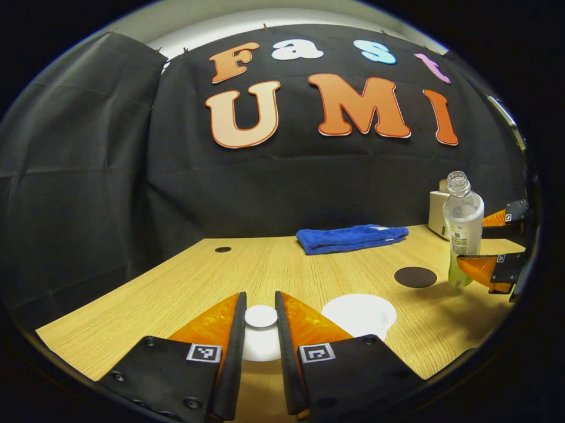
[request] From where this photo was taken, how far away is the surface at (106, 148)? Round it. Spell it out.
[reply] Forty-two centimetres.
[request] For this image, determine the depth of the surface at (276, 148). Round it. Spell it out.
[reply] Sixty-six centimetres.
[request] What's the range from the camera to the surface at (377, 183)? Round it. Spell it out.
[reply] Sixty-five centimetres.
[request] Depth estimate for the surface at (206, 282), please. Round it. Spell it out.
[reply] Thirty-eight centimetres.
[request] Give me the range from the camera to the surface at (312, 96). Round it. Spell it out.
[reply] Sixty centimetres.
